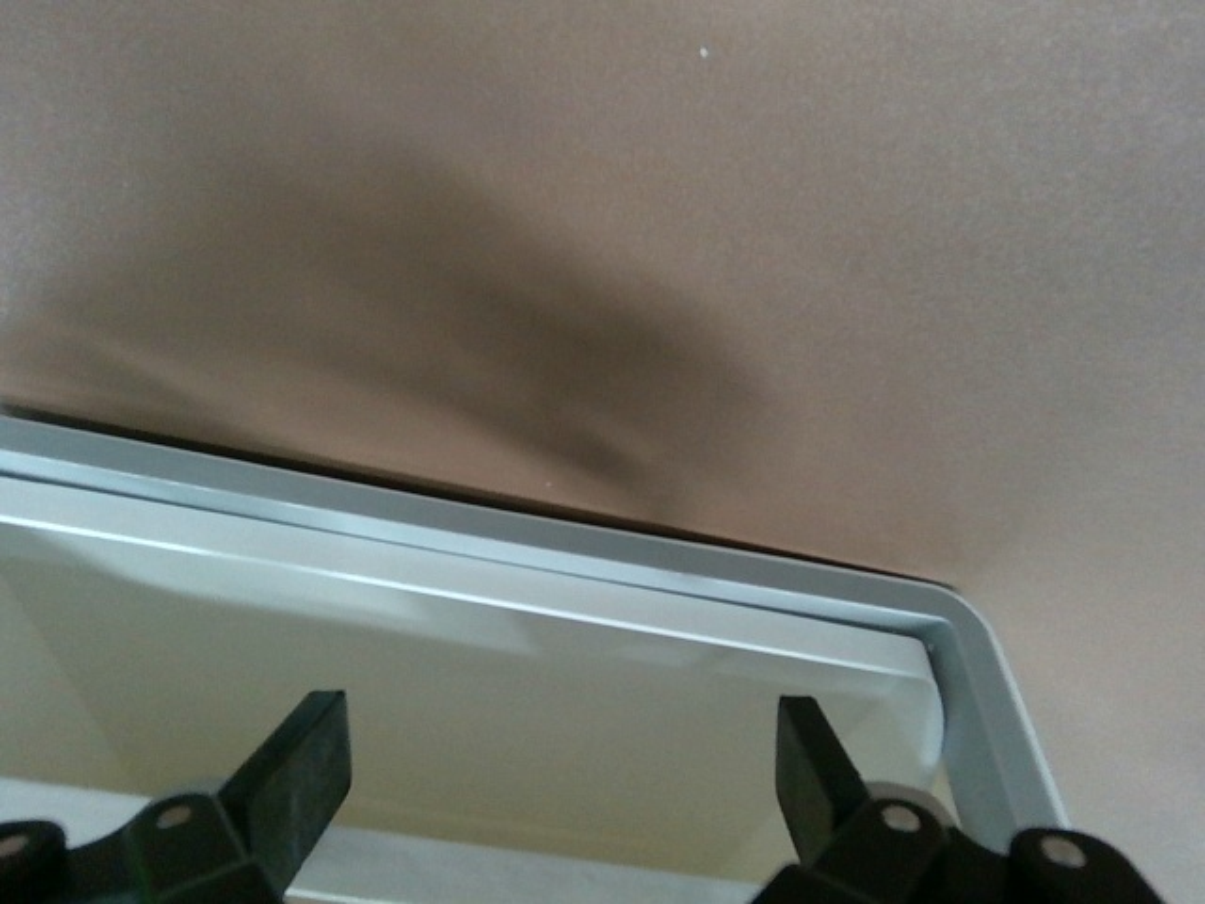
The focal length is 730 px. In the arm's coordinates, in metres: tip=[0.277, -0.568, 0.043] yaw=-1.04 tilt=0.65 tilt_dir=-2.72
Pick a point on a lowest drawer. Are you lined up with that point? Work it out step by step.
Lowest drawer: at (563, 658)
Where the gripper would land if it went straight down: (576, 633)
Error right in the picture ≈ -0.004 m
Error up in the picture ≈ -0.014 m
Picture right, in the arm's axes = (cos(yaw), sin(yaw)) = (cos(-1.04), sin(-1.04)) = (0.506, -0.862)
Picture up, in the arm's axes = (-sin(yaw), cos(yaw)) = (0.862, 0.506)
Move = error right * picture right + error up * picture up = -0.004 * (0.506, -0.862) + (-0.014) * (0.862, 0.506) = (-0.014, -0.004) m
Target = tip + move = (0.277, -0.568) + (-0.014, -0.004) = (0.263, -0.572) m
Length of the move = sqrt((-0.014)^2 + (-0.004)^2) = 0.015 m
Lined up (within 0.02 m)? 0.015 < 0.02, so yes
